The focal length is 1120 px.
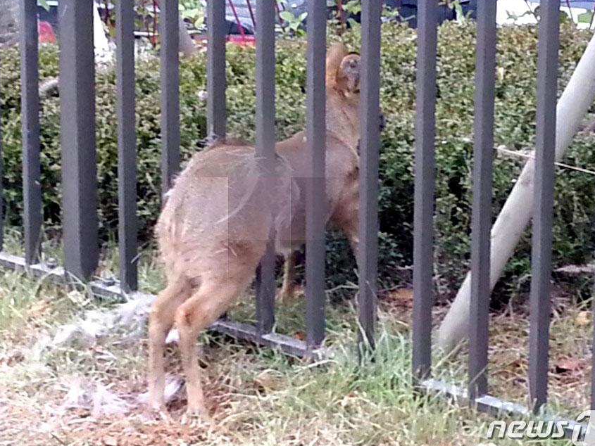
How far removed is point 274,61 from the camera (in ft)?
13.0

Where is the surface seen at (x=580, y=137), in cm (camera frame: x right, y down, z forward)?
(120, -36, 475)

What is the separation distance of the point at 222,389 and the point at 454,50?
10.7 ft

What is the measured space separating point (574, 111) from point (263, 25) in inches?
43.0

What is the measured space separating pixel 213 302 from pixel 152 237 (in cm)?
171

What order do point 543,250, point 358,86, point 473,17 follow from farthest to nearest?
point 473,17 > point 358,86 > point 543,250

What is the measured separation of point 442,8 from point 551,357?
5751 millimetres

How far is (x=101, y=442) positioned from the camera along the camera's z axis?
11.5 feet

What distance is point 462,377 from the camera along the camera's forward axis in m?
3.79

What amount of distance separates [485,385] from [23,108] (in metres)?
2.41

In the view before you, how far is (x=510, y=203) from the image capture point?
12.7 feet

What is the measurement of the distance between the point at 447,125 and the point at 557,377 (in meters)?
1.42

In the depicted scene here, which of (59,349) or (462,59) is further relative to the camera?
(462,59)

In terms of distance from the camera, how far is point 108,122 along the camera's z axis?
5509 millimetres

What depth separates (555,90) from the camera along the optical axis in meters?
3.25

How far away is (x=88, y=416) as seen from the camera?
3.74m

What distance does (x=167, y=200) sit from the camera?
13.2 feet

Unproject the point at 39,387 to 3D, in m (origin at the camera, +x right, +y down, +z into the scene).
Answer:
(-0.91, 0.58, 3.94)

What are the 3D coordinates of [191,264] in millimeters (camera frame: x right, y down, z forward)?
(-359, 139, 3797)

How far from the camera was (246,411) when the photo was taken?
3.66 metres

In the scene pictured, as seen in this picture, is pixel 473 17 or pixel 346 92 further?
pixel 473 17

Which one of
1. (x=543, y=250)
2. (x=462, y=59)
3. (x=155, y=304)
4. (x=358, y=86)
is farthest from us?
(x=462, y=59)
